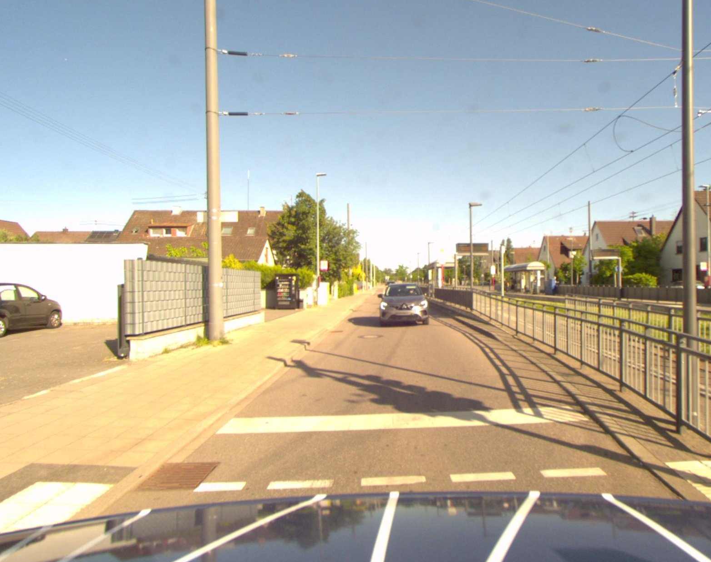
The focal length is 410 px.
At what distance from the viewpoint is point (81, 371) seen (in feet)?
26.8

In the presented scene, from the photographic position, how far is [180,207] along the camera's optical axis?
52725mm

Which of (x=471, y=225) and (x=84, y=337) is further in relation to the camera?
(x=471, y=225)

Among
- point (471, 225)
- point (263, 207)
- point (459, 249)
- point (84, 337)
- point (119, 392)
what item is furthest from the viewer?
point (263, 207)

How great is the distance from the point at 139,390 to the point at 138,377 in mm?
894

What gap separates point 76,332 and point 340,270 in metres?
28.6

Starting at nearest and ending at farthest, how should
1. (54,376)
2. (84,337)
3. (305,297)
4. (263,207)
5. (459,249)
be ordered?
1. (54,376)
2. (84,337)
3. (459,249)
4. (305,297)
5. (263,207)

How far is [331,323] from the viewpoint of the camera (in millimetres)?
17615

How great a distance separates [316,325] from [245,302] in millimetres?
3411

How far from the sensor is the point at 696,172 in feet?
12.0

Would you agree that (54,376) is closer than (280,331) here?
Yes

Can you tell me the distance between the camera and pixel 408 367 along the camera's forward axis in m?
8.15

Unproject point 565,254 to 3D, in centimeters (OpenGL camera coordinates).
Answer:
(3697, 460, -6935)

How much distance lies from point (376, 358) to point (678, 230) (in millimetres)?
43948

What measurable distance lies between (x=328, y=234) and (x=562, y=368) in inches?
1198

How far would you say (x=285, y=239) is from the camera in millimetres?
38383

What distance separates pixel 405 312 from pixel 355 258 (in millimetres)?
23238

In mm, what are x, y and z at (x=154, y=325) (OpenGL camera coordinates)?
(-3983, -898, -8785)

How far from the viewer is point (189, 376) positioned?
7.64 metres

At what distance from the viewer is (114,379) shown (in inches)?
288

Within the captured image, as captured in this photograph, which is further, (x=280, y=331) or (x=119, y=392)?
(x=280, y=331)

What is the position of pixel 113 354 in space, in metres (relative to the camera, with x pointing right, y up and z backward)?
(-5.35, -1.66, -9.85)

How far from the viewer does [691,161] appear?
3.70 meters
